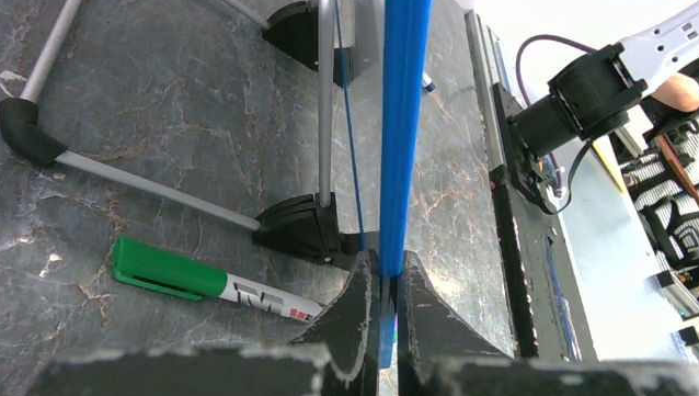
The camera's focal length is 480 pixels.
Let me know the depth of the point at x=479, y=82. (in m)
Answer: The point at x=479, y=82 sits 0.618 m from the camera.
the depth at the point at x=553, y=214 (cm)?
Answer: The point at x=553, y=214 appears at a camera distance of 53.4 cm.
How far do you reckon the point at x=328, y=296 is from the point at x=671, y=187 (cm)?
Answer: Between the point at x=328, y=296 and the point at x=671, y=187, the distance is 375.0 cm.
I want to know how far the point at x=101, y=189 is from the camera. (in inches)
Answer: Along the camera's viewing axis, the point at x=101, y=189 is 7.4 in out.
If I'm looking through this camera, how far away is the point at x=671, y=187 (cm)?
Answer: Looking through the camera, the point at x=671, y=187 is about 318.2 cm away.
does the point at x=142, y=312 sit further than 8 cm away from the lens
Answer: Yes
